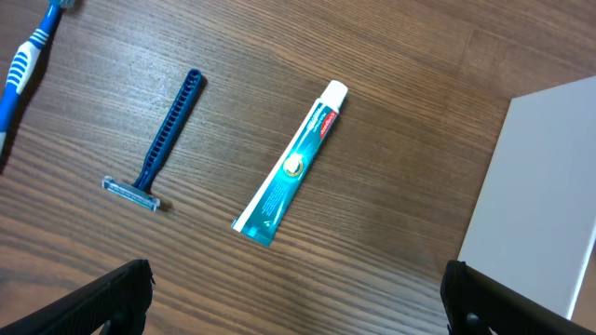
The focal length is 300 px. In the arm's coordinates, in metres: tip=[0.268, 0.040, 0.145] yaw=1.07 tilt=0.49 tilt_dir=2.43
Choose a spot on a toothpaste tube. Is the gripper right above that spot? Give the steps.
Toothpaste tube: pixel (255, 223)
Going straight down, the gripper lands at: (276, 214)
Error right in the image ≈ -0.016 m
Error up in the image ≈ -0.008 m
Image right, in the arm's axes = (cos(yaw), sin(yaw)) = (cos(1.07), sin(1.07)) = (0.480, 0.877)
Image up, in the arm's axes = (-sin(yaw), cos(yaw)) = (-0.877, 0.480)
Move = error right × image right + error up × image up = -0.016 × (0.480, 0.877) + (-0.008) × (-0.877, 0.480) = (-0.001, -0.018) m
Goal = tip + move = (0.268, 0.040) + (-0.001, -0.018) = (0.267, 0.022) m
Distance to move = √((-0.001)² + (-0.018)²) = 0.018 m
Lined up (within 0.02 m)? 0.018 < 0.02, so yes
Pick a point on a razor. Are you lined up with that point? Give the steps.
Razor: pixel (135, 192)
Going straight down, the gripper lands at: (276, 214)
Error right in the image ≈ -0.104 m
Error up in the image ≈ 0.018 m
Image right, in the arm's axes = (cos(yaw), sin(yaw)) = (cos(1.07), sin(1.07)) = (0.480, 0.877)
Image up, in the arm's axes = (-sin(yaw), cos(yaw)) = (-0.877, 0.480)
Move = error right × image right + error up × image up = -0.104 × (0.480, 0.877) + 0.018 × (-0.877, 0.480) = (-0.066, -0.083) m
Goal = tip + move = (0.268, 0.040) + (-0.066, -0.083) = (0.202, -0.043) m
Distance to move = √((-0.066)² + (-0.083)²) = 0.106 m
Lined up (within 0.02 m)? 0.106 ≥ 0.02, so no
